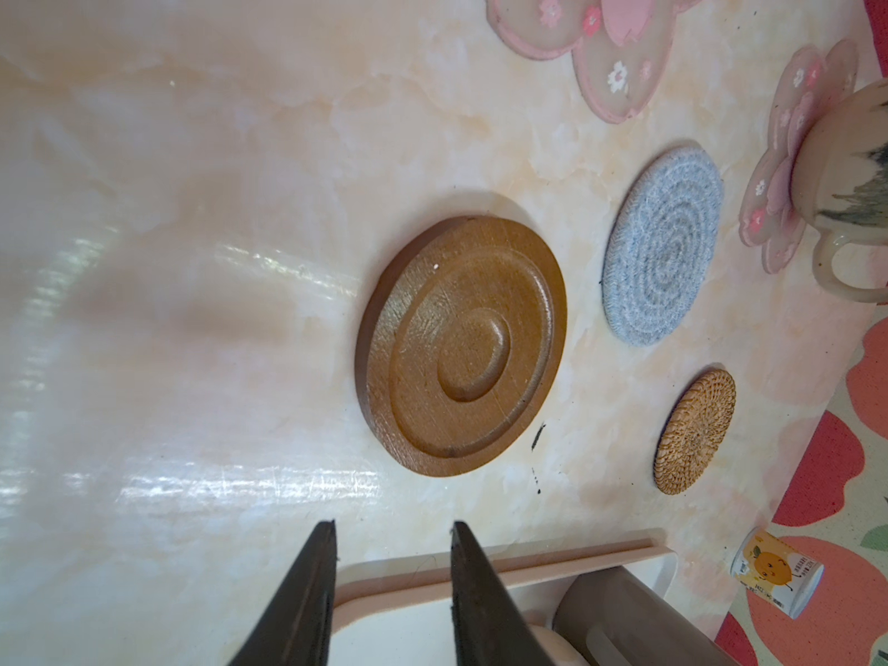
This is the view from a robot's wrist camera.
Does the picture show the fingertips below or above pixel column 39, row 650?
The fingertips appear above pixel column 39, row 650 in the picture.
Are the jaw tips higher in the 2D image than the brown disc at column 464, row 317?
No.
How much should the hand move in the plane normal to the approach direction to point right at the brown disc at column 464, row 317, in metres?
To line the gripper up with the brown disc at column 464, row 317 in its own frame, it should move 0.033 m to the right and 0.020 m up.
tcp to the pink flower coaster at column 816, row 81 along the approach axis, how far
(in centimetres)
The pink flower coaster at column 816, row 81 is 23.9 cm ahead.
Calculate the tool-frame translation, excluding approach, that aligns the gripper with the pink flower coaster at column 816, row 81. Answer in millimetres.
Move 302 mm to the right and 114 mm up.
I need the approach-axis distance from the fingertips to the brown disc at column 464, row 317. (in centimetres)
Around 8.0 cm forward.
